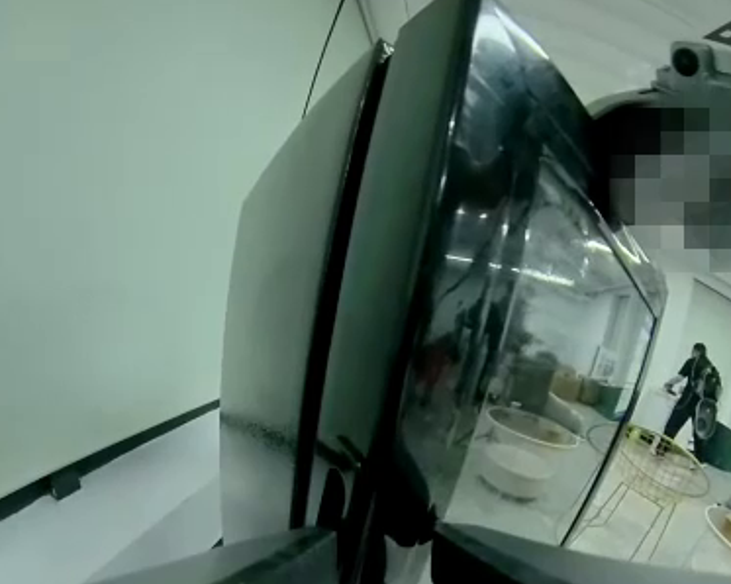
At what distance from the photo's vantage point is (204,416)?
3.280 ft

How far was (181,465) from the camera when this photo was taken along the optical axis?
70.1 centimetres

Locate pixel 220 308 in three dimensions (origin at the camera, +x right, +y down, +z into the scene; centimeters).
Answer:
(-50.3, 4.1, 99.3)

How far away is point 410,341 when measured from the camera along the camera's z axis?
0.265 feet

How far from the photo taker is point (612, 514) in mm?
1274

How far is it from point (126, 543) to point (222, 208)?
95.4cm

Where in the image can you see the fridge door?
[532, 294]

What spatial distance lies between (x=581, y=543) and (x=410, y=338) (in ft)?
7.098

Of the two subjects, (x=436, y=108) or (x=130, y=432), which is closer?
(x=436, y=108)

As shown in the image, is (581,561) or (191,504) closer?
(581,561)

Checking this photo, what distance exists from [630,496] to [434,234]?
2.866 metres

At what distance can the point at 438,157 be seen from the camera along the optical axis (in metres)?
0.084

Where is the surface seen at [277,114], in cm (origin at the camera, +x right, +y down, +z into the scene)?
(-32.9, -68.4, 109.4)

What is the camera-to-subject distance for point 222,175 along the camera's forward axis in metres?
0.899

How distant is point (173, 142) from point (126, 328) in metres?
0.481

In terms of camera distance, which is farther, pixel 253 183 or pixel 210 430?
pixel 253 183

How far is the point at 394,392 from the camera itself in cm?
8.1

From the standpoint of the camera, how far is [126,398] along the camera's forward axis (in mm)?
629
